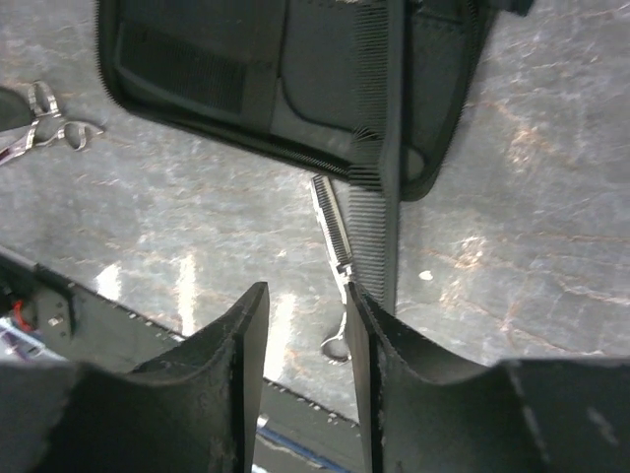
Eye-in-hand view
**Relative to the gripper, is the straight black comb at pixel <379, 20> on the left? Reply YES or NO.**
NO.

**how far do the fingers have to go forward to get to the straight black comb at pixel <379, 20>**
Estimated 12 cm.

